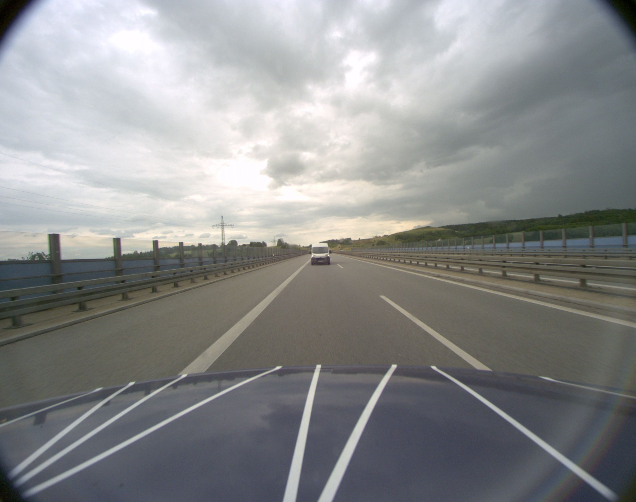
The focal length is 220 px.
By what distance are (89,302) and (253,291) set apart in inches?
196

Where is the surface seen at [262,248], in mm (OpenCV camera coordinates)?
(-7661, -698, 30413)

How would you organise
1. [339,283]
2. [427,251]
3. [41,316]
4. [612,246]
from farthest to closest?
[427,251] → [612,246] → [339,283] → [41,316]

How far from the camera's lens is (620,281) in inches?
209

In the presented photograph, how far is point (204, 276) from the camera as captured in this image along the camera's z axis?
12.0 metres

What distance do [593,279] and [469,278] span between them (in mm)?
4256

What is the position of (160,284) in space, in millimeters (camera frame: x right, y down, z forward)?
(-6312, 1249, 8884)

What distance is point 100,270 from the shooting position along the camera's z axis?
795 centimetres

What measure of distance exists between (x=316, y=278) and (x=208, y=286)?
18.8ft

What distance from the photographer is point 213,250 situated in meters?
16.4

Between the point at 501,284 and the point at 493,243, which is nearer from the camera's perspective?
the point at 501,284

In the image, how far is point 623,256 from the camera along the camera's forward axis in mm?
16397

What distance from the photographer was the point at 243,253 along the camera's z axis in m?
22.5

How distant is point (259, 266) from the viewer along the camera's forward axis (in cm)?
2439

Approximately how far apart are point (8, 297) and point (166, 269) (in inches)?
227

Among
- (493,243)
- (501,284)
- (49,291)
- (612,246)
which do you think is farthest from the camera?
(493,243)

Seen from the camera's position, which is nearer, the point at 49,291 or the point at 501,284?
the point at 49,291

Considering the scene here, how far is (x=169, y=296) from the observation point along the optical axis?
28.3ft

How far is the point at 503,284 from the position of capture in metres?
8.31

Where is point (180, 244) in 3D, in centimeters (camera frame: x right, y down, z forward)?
(-776, -48, 1246)

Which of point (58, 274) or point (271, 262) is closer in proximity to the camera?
point (58, 274)

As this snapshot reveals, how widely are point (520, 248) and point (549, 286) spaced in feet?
76.3

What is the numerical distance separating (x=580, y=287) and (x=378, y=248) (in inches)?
2926
